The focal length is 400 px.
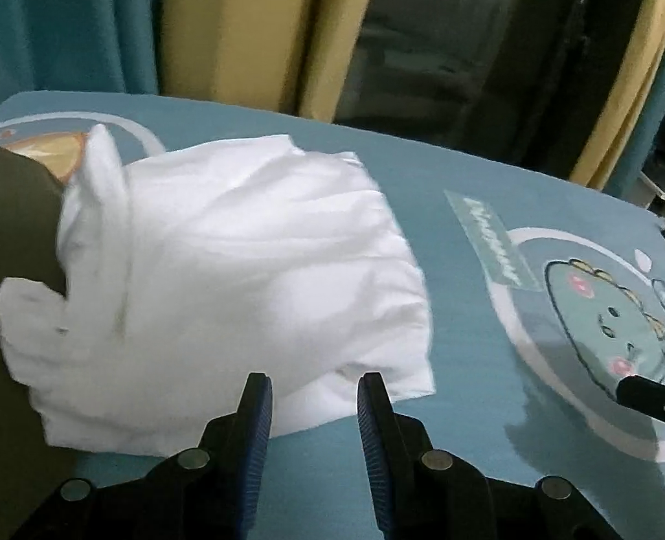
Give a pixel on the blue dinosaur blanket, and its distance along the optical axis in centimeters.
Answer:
[482, 375], 24.9 centimeters

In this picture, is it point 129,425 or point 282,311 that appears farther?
point 282,311

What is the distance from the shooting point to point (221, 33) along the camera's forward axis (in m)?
0.406

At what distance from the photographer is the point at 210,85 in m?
0.459

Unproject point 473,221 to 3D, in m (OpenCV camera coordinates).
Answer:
(0.145, -0.051, 0.395)

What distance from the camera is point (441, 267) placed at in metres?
0.324

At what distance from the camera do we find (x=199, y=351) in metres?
0.170

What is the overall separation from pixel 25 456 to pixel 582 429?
33.0 cm

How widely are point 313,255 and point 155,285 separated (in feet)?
0.284

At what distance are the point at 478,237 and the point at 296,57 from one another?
323 mm

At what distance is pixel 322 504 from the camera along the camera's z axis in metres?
0.169

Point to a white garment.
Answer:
(229, 278)

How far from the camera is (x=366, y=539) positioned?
15.8 centimetres

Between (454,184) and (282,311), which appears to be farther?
(454,184)

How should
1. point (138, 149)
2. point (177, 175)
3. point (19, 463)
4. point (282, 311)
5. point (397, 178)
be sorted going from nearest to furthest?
point (19, 463) → point (282, 311) → point (177, 175) → point (138, 149) → point (397, 178)

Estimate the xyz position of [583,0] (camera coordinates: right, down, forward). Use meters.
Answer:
(0.744, -0.793, 0.801)

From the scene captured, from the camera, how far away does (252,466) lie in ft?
0.259

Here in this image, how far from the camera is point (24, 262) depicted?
0.523 feet

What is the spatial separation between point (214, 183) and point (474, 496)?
21.3 centimetres
